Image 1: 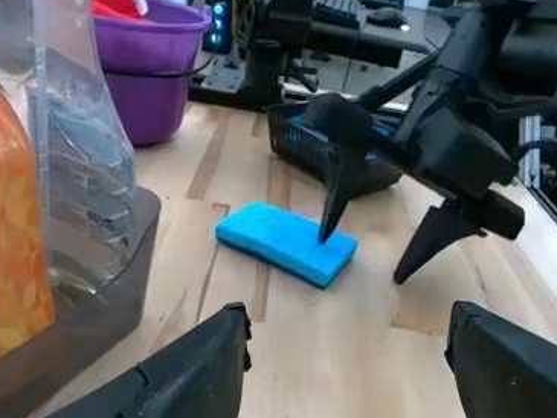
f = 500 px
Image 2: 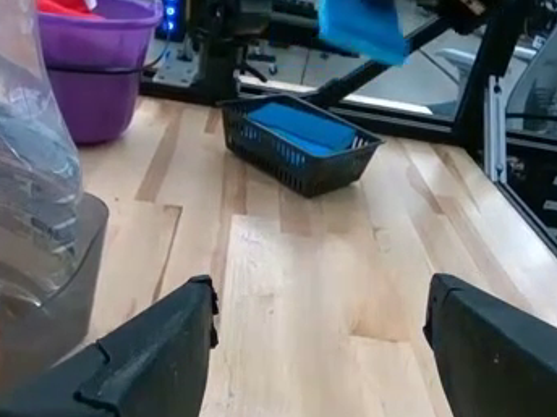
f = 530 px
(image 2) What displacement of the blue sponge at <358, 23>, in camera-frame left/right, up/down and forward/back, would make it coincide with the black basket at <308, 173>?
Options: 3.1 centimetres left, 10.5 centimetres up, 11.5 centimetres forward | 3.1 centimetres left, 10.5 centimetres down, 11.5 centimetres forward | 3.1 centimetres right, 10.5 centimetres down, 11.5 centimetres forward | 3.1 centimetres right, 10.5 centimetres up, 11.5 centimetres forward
3.1 centimetres left, 10.5 centimetres down, 11.5 centimetres forward
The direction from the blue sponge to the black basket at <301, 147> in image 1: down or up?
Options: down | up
up
